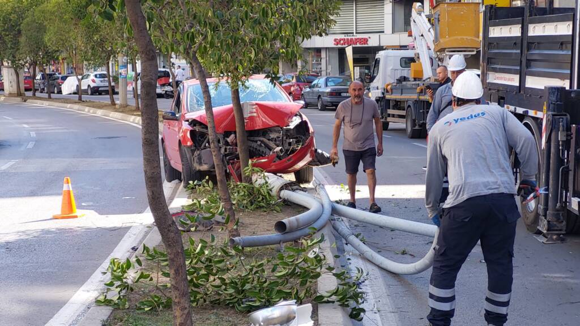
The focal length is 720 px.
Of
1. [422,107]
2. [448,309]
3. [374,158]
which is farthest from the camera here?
[422,107]

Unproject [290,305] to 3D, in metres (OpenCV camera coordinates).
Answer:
(0.01, 0.90, 4.55)

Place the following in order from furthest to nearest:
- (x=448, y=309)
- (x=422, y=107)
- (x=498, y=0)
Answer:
(x=422, y=107), (x=498, y=0), (x=448, y=309)

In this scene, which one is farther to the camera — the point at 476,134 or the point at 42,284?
the point at 42,284

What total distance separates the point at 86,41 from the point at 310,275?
28.6m

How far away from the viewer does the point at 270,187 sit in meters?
9.34

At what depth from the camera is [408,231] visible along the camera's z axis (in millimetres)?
6969

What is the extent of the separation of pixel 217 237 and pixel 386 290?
2.24 m

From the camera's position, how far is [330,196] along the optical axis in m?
11.0

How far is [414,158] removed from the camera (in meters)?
15.4

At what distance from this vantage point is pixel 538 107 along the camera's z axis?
7.85m

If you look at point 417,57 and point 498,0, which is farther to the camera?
point 417,57

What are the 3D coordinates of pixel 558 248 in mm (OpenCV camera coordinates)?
(2838, 900, 7590)

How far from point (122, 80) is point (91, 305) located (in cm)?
2871

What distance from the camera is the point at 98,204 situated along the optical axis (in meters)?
10.7

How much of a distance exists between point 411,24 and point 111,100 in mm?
17886

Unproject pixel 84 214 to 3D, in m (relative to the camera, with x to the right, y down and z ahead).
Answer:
(-2.83, 0.70, 9.87)

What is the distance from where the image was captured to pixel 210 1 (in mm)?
7242

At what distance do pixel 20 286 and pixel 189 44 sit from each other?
279 centimetres

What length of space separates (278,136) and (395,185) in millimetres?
2457

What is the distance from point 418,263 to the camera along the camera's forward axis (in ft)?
20.2

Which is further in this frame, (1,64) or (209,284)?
(1,64)

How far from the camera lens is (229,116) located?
10266 mm
